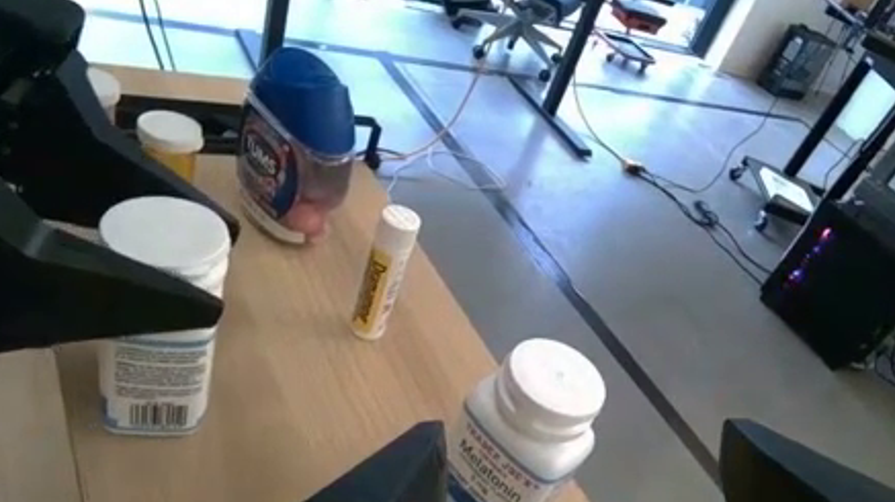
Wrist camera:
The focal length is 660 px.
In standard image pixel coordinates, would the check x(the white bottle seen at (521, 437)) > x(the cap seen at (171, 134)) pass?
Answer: yes
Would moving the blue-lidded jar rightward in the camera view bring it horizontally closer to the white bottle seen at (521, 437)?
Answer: yes
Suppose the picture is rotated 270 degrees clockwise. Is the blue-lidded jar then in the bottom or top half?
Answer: bottom
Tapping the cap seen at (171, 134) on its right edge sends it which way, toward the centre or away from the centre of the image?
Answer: away from the centre
